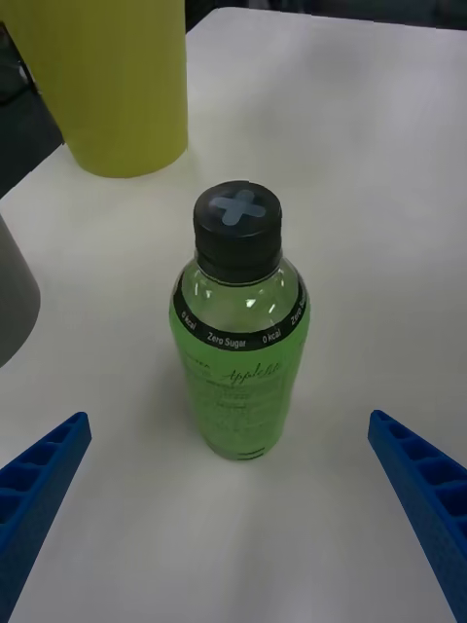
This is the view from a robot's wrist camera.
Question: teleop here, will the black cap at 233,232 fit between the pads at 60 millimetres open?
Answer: Yes

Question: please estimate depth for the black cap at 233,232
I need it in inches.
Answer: About 5 inches

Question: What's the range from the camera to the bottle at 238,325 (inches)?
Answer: About 6 inches

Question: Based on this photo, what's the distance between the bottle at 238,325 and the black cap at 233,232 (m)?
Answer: About 0.04 metres

